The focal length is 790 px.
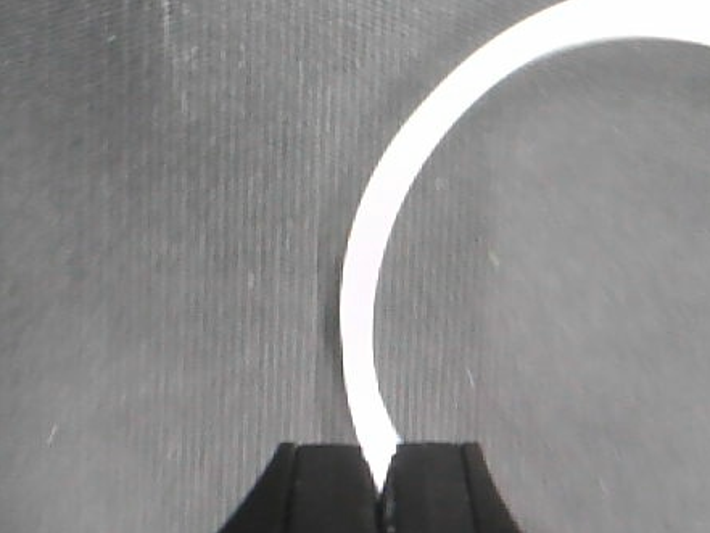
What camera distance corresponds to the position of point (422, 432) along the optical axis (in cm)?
21.6

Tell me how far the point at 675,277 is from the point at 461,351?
6.2 centimetres

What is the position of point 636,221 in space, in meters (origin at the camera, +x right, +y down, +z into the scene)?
(0.076, -0.012, 0.215)

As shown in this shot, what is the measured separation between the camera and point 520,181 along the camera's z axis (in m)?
0.21

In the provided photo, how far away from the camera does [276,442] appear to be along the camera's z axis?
213 mm

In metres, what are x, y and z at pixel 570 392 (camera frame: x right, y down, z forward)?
(0.059, 0.035, 0.218)

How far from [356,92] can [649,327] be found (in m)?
0.10

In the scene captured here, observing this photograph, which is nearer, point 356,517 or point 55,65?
point 356,517

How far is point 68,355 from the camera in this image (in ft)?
0.68

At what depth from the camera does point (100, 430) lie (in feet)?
0.69

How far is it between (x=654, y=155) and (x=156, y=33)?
0.437 feet

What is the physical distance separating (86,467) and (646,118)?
0.17 m

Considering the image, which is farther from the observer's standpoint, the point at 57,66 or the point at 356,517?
the point at 57,66

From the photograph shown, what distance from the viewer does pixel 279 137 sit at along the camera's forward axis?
204mm

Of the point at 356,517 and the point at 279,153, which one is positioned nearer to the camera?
the point at 356,517

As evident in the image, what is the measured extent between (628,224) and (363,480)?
14.1 centimetres

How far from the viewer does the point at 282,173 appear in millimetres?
205

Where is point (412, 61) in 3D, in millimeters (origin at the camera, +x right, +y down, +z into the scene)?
(15, -53, 205)

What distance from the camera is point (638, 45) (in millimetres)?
209

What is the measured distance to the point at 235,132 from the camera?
20.3 centimetres

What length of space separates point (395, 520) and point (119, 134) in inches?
5.61
